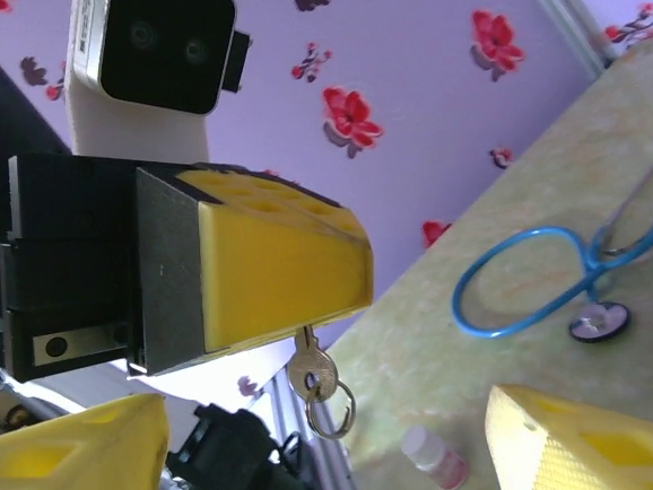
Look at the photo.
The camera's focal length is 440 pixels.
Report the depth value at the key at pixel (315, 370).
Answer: 11.6 centimeters or so.
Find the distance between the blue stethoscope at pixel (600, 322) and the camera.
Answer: Somewhere near 34.8 centimeters.
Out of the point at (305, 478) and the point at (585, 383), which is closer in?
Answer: The point at (585, 383) sits closer.
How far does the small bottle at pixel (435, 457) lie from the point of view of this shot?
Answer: 34.0 centimeters or so.
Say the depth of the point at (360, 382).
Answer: About 55.6 centimeters from the camera.
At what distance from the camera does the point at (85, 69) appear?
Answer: I'd say 13.1 centimeters.
